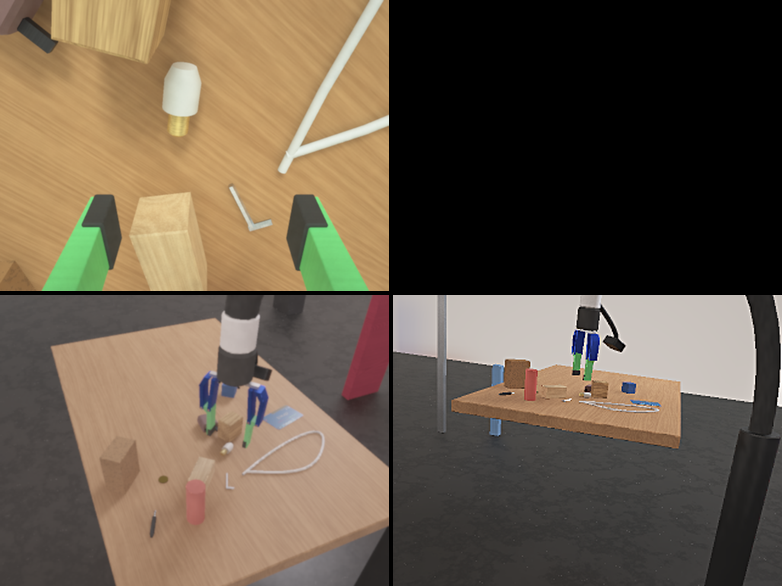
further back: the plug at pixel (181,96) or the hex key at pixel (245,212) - The hex key
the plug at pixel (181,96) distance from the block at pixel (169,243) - 7.9 centimetres
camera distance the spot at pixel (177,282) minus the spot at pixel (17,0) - 6.7 centimetres
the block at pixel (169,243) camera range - 16.8 centimetres
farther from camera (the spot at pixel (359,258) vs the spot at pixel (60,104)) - The spot at pixel (359,258)
